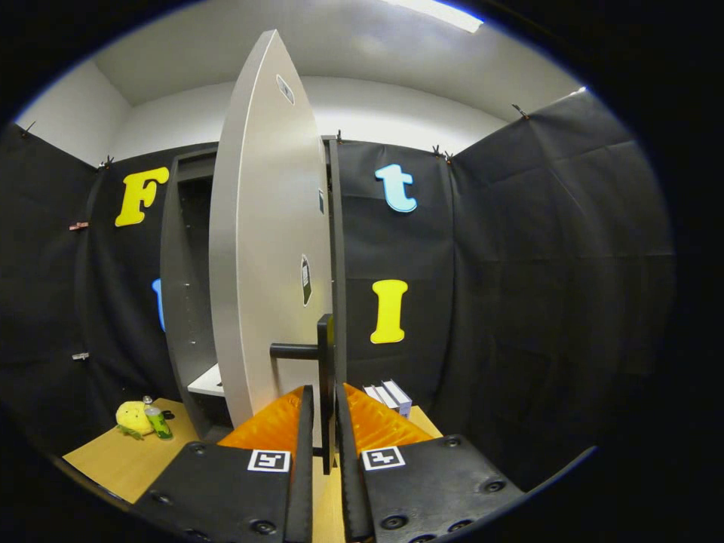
How far away from the viewer does the spot at x=486, y=378 sit? (in m) Use a full sentence. Answer: The distance between the lens and the spot at x=486, y=378 is 0.801 m.
Please tell me the depth of the spot at x=216, y=400 as seen from the camera. (in m) Use a full sentence. Answer: The spot at x=216, y=400 is at a depth of 0.535 m.
Let me check the distance from the spot at x=485, y=356 to the spot at x=411, y=175. (in m) Use a full sentence. Answer: The vector from the spot at x=485, y=356 to the spot at x=411, y=175 has a length of 0.930 m.
Depth to the spot at x=485, y=356, please. (in m) Use a full sentence. Answer: In camera coordinates, the spot at x=485, y=356 has a depth of 0.837 m.
